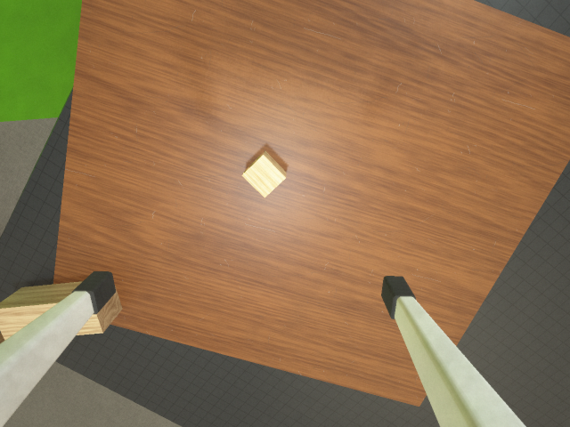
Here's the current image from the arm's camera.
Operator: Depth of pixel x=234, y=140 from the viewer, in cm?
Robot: approx. 30.7 cm
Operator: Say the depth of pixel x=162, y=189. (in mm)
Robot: approx. 323 mm
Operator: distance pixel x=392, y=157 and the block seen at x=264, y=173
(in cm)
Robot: approx. 12.1 cm
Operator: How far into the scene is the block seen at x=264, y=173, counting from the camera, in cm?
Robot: approx. 29.2 cm
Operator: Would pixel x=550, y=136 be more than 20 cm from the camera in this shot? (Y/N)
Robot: Y
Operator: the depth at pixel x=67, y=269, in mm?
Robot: approx. 354 mm
